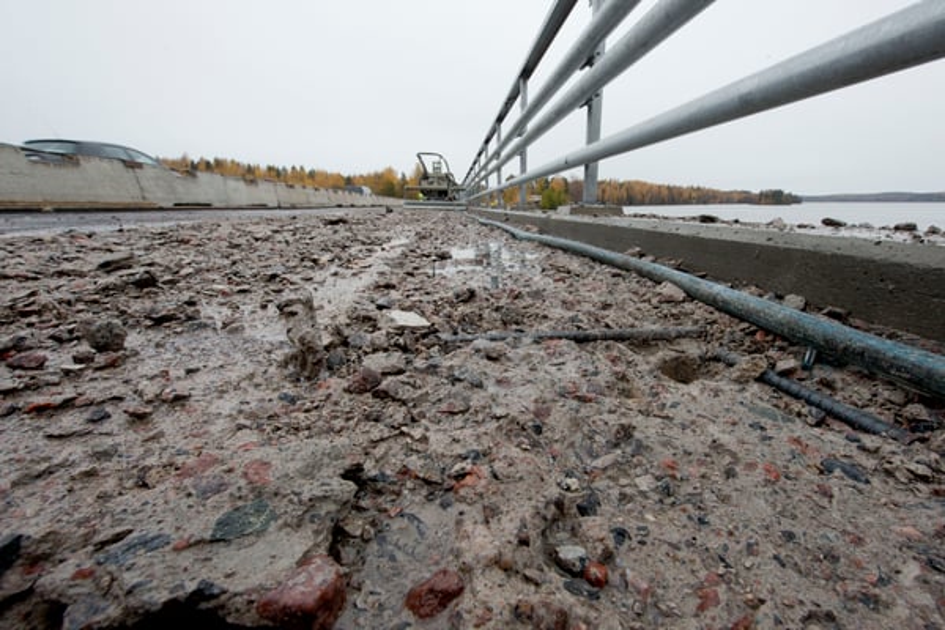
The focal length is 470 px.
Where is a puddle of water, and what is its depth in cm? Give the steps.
Location: (487, 263)
Edge pixels: (433, 265), (536, 263)
Size in the image = √((536 - 433)² + (265 - 263)²) = 103 px
True size ≈ 43.6 cm
Distance from the camera = focal length × true size / size in the image = 470 × 43.6 / 103 = 199.0 cm
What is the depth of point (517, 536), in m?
0.616
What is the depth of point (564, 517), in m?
0.654
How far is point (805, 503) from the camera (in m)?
0.661
